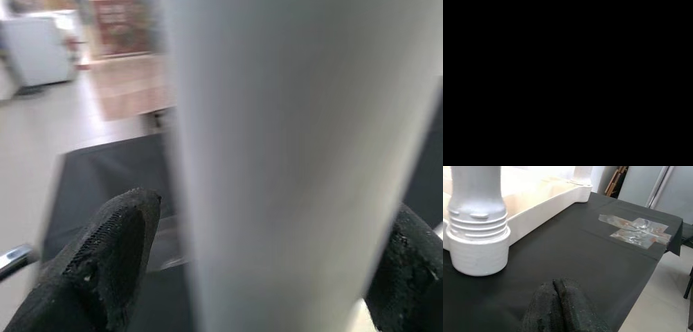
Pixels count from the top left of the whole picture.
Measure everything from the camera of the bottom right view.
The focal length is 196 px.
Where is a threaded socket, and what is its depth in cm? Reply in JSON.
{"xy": [480, 258], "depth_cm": 20.6}
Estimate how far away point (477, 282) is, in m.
0.212
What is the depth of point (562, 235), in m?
0.344
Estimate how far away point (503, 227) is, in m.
0.209
